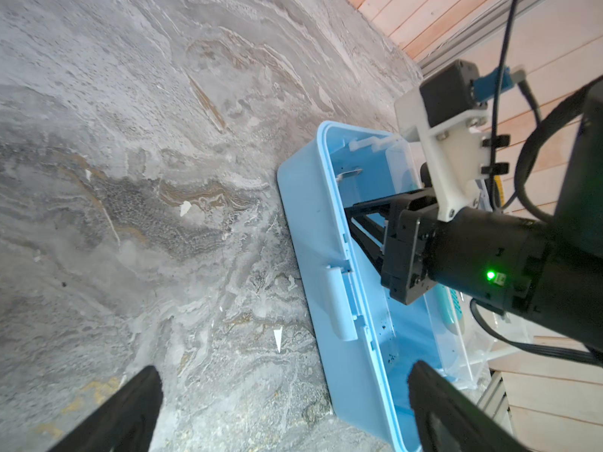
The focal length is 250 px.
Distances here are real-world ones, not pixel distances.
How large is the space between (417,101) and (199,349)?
22.5cm

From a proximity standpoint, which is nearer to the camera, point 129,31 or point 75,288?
point 75,288

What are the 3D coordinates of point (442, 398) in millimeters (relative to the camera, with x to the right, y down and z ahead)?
(41, 47, 76)

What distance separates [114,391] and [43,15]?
0.228m

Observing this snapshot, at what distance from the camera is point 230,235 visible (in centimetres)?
21.5

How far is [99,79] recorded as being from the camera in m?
0.171

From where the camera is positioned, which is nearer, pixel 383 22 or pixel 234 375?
pixel 234 375

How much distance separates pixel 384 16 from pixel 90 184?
24.64 inches

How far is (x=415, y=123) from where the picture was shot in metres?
0.186

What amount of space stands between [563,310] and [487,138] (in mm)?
105

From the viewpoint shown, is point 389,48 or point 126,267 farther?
point 389,48

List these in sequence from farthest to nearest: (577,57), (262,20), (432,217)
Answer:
(577,57)
(262,20)
(432,217)

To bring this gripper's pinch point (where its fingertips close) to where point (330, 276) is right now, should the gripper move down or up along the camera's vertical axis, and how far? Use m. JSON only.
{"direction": "up", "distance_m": 0.019}

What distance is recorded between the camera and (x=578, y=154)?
0.117 m

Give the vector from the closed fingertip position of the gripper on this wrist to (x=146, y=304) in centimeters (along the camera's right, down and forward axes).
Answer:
(-9.7, -0.4, 7.0)

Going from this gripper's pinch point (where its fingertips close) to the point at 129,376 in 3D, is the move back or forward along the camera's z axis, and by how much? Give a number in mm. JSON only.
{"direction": "forward", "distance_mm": 55}

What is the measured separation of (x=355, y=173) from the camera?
30.8 centimetres

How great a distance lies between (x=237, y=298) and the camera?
0.207m

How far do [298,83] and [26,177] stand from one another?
28.1cm

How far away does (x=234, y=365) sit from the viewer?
19.4 cm

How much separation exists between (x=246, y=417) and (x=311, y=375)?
73 millimetres

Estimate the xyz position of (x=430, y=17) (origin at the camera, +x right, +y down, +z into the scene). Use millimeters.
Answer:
(277, -424, 586)

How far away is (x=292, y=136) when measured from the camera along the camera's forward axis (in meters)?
0.295

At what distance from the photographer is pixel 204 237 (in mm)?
199

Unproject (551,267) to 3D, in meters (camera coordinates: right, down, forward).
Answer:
(0.135, 0.021, 0.147)

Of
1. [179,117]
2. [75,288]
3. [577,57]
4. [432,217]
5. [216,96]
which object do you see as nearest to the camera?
[75,288]

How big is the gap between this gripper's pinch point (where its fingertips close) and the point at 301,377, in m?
0.163
